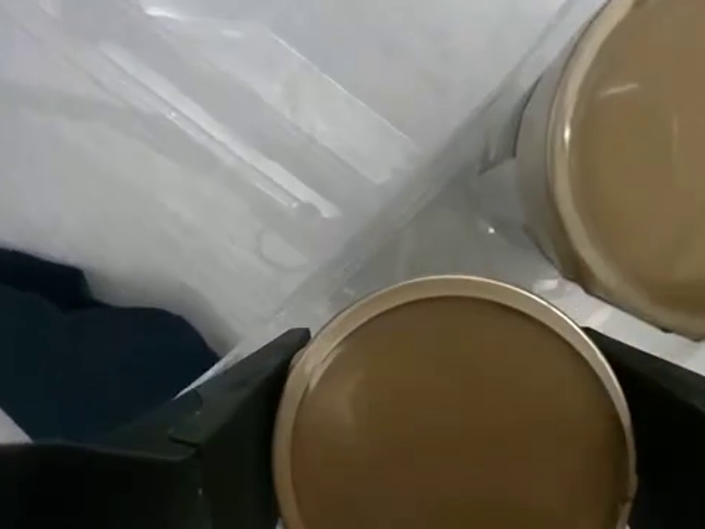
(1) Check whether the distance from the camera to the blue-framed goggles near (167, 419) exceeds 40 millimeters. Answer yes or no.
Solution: I can't see the blue-framed goggles here.
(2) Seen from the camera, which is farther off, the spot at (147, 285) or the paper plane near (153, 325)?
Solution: I can't see the paper plane here.
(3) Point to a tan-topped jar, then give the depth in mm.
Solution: (457, 404), 82 millimeters
